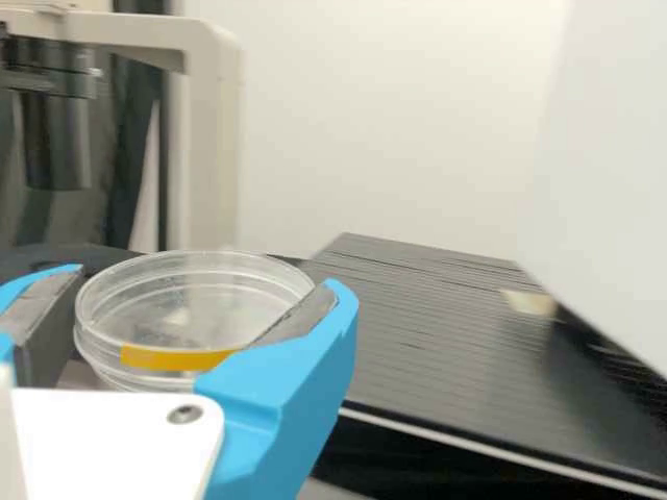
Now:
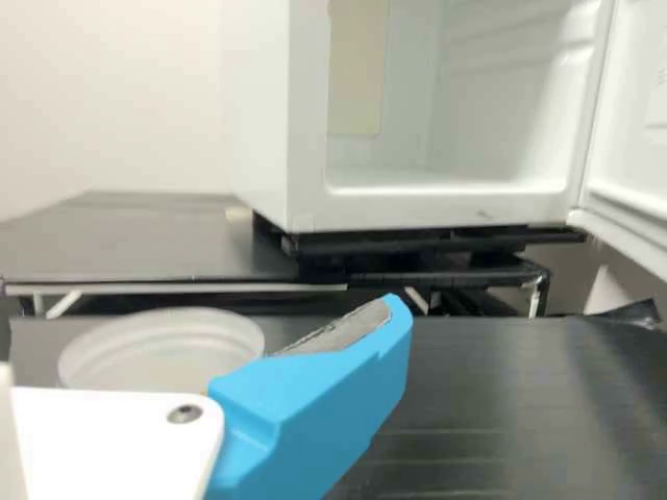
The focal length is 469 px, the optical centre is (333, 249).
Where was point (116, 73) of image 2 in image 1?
[373, 117]
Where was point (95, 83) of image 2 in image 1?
[351, 126]
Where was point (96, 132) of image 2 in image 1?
[342, 173]
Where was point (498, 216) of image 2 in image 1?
out of view
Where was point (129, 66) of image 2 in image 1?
[387, 110]
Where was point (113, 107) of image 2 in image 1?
[363, 150]
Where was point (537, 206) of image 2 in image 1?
out of view
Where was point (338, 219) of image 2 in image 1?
out of view
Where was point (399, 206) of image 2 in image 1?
out of view
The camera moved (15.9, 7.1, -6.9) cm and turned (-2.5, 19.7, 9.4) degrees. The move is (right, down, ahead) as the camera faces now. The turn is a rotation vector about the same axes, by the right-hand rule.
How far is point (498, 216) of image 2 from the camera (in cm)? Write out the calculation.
Same point in image 1: out of view, so can't triangulate
Depth ≈ 44.1 cm
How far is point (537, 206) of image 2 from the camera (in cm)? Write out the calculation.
Same point in image 1: out of view, so can't triangulate
Depth ≈ 45.0 cm
